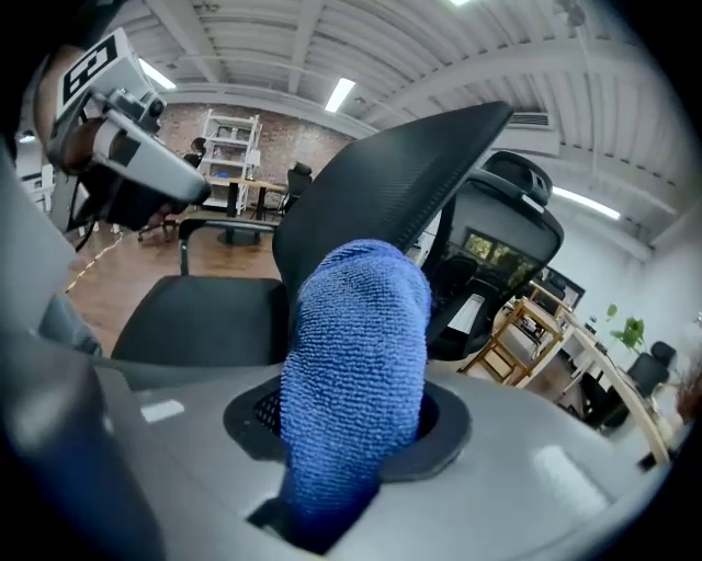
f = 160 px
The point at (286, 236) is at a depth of 0.408 m.
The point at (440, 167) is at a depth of 0.118 m.
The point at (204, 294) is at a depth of 0.417 m.
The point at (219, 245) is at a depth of 1.643 m.
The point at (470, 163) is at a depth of 0.101 m.
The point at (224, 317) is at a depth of 0.402 m.
